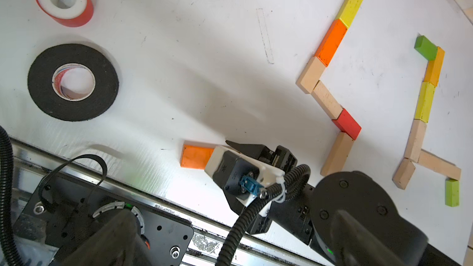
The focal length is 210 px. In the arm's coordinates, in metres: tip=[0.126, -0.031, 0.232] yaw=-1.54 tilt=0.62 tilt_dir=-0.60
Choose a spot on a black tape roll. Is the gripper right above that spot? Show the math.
Black tape roll: at (73, 81)
Spot straight below the gripper: (174, 145)
Error right in the image ≈ -0.122 m
Error up in the image ≈ 0.081 m
Image right, in the arm's axes = (cos(yaw), sin(yaw)) = (cos(-1.54), sin(-1.54)) = (0.031, -1.000)
Image up, in the arm's axes = (-sin(yaw), cos(yaw)) = (1.000, 0.031)
Move = error right × image right + error up × image up = -0.122 × (0.031, -1.000) + 0.081 × (1.000, 0.031) = (0.077, 0.125) m
Target = tip + move = (0.126, -0.031) + (0.077, 0.125) = (0.203, 0.094) m
Length of the move = √(0.077² + 0.125²) = 0.147 m
Lined up (within 0.02 m)? 0.147 ≥ 0.02, so no
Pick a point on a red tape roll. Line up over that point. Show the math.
Red tape roll: at (64, 0)
Spot straight below the gripper: (174, 145)
Error right in the image ≈ -0.128 m
Error up in the image ≈ 0.170 m
Image right, in the arm's axes = (cos(yaw), sin(yaw)) = (cos(-1.54), sin(-1.54)) = (0.031, -1.000)
Image up, in the arm's axes = (-sin(yaw), cos(yaw)) = (1.000, 0.031)
Move = error right × image right + error up × image up = -0.128 × (0.031, -1.000) + 0.170 × (1.000, 0.031) = (0.166, 0.133) m
Target = tip + move = (0.126, -0.031) + (0.166, 0.133) = (0.292, 0.102) m
Length of the move = √(0.166² + 0.133²) = 0.213 m
Already lined up (within 0.02 m)? 0.213 ≥ 0.02, so no
